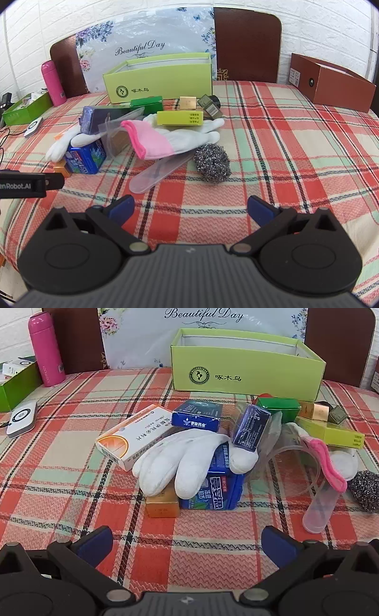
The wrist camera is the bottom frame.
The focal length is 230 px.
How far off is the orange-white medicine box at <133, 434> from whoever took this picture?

Roughly 11.8 in.

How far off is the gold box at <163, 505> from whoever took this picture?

Roughly 8.5 in.

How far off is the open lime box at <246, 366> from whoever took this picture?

Roughly 14.5 in.

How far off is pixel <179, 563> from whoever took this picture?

Roughly 7.6 in.

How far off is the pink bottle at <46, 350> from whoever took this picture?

Roughly 17.3 in.

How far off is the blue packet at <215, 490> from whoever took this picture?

Roughly 8.4 in.

